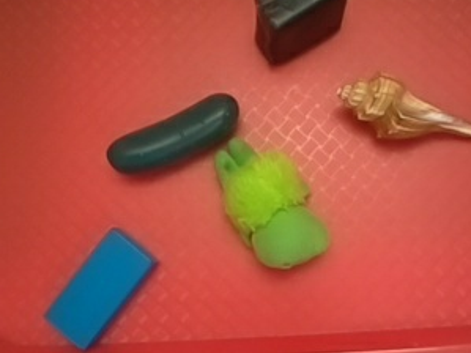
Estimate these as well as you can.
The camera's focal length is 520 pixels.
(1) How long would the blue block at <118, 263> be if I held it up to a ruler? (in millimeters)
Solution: About 64 millimeters
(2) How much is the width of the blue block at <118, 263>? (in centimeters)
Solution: About 3.1 centimeters
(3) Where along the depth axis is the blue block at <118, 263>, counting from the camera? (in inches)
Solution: About 11.1 inches
